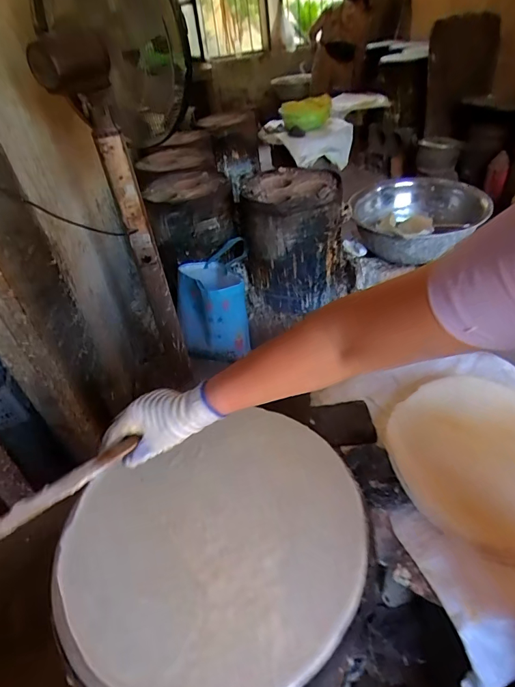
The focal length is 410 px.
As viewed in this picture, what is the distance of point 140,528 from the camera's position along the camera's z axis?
0.52 m

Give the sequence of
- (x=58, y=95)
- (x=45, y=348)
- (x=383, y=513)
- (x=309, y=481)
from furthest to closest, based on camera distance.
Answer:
(x=45, y=348)
(x=58, y=95)
(x=383, y=513)
(x=309, y=481)

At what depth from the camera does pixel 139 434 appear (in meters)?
0.53

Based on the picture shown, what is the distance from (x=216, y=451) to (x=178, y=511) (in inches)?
3.81

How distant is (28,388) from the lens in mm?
1326

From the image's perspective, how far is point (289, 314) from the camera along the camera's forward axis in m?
1.68

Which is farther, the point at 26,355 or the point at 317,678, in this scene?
the point at 26,355

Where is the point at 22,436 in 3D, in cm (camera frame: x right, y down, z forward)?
(-81.8, 32.3, 143.9)

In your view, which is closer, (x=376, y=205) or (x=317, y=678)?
(x=317, y=678)

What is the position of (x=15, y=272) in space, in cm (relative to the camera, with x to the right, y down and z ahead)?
(-59.7, -17.6, 101.9)

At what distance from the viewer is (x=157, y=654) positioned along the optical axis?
411mm

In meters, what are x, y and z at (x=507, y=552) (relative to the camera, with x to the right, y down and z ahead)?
(0.391, 0.327, 0.644)

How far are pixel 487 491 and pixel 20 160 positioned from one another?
125.4cm

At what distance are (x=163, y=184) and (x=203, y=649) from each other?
160.6cm

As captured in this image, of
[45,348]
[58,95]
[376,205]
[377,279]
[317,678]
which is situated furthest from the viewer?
[376,205]

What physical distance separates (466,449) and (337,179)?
1111 mm

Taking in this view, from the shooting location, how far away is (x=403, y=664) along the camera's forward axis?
100.9cm

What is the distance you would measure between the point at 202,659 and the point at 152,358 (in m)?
1.40

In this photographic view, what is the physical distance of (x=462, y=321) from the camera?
288 millimetres

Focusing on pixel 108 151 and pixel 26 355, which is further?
pixel 26 355

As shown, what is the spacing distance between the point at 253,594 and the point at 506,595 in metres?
0.41

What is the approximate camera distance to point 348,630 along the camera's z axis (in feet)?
1.36

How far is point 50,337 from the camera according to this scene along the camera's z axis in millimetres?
1167
